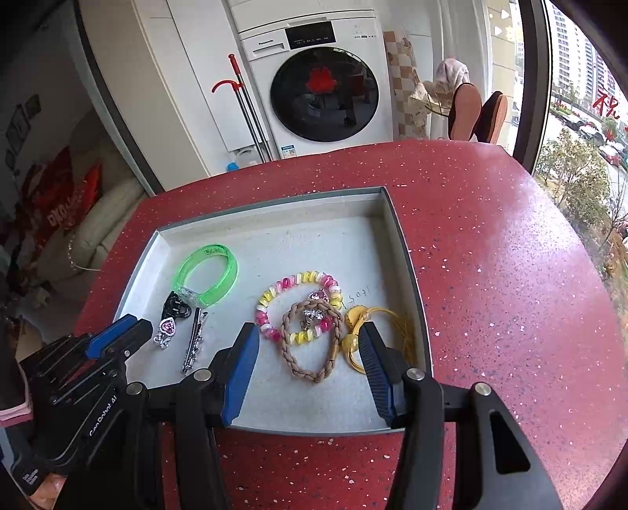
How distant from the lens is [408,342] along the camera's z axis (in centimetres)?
15.3

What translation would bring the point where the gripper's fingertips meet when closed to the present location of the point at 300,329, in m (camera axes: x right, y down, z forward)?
(-0.006, 0.012, 0.057)

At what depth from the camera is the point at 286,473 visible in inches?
4.86

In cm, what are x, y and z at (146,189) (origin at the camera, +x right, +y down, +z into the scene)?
(-81.0, -39.5, 97.4)

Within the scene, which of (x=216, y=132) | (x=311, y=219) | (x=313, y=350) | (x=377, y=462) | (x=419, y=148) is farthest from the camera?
(x=216, y=132)

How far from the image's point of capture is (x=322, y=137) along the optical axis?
42.34 inches

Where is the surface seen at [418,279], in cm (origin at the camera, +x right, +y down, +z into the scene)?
(9.7, 1.0, 19.5)

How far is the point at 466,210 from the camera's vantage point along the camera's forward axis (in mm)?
228

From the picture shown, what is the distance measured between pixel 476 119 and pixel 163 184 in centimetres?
130.7

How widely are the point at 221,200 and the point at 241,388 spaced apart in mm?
320

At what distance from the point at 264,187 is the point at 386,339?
0.271 metres

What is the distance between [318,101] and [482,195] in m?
0.966

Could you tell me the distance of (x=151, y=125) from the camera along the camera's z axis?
0.704 m

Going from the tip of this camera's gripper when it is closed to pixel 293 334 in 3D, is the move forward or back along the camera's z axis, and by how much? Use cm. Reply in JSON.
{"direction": "forward", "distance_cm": 5.0}

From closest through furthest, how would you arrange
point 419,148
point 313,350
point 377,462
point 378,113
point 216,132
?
1. point 377,462
2. point 313,350
3. point 419,148
4. point 378,113
5. point 216,132

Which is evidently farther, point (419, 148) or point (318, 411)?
point (419, 148)

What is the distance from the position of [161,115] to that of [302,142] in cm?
69.7

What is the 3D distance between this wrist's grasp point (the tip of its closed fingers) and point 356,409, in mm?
70

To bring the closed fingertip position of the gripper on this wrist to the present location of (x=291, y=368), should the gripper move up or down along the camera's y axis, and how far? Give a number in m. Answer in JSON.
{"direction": "down", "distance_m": 0.039}

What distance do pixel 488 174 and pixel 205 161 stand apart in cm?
101.8

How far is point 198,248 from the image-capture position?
282 mm

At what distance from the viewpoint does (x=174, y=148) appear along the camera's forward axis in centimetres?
80.9

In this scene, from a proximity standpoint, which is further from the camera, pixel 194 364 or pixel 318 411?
pixel 194 364

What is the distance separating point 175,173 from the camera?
911 millimetres

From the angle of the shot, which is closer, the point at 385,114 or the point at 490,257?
the point at 490,257

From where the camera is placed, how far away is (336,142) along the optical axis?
3.584 feet

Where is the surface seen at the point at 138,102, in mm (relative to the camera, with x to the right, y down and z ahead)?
(-667, -654, 604)
